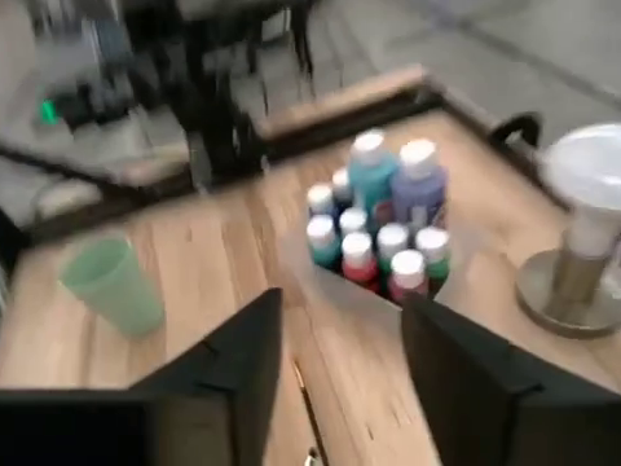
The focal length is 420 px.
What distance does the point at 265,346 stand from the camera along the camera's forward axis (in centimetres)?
8.0

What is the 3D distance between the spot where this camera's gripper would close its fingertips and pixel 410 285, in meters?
0.269

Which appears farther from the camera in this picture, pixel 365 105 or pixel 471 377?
pixel 365 105

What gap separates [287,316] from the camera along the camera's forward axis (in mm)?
473

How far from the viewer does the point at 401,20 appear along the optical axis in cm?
333.2

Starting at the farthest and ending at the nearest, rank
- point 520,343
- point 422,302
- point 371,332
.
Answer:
point 371,332 → point 520,343 → point 422,302

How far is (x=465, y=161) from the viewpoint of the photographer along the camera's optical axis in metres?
0.604

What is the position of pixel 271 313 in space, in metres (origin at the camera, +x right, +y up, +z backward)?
(-0.008, -0.017, -0.089)

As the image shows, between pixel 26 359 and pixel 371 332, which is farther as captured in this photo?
pixel 26 359

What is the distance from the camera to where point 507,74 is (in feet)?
8.036

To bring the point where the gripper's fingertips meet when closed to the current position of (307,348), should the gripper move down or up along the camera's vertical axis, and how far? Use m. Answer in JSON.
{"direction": "down", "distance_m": 0.102}

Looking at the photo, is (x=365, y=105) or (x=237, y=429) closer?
(x=237, y=429)

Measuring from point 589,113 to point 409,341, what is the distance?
2.426m

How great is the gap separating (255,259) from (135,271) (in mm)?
155

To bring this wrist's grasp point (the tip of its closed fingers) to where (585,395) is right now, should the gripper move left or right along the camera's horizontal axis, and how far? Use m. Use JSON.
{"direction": "right", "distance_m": 0.029}

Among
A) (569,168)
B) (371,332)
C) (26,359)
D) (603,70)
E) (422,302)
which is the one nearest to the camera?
(422,302)

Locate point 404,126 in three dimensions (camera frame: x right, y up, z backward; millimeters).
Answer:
(156, 178, -703)

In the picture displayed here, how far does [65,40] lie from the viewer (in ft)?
10.849

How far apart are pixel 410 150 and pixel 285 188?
0.310 metres

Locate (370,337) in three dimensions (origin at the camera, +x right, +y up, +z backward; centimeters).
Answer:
(6.2, -10.7, -43.2)

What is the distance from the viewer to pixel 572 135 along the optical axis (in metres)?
0.325

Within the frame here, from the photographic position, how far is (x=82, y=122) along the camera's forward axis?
0.908 m

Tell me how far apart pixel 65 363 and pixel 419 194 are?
448 mm

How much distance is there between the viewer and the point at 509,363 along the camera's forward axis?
67mm

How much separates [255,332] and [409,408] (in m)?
0.339

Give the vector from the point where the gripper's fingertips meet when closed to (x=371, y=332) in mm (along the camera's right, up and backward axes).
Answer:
(55, -84, -328)

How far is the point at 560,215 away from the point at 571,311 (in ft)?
0.501
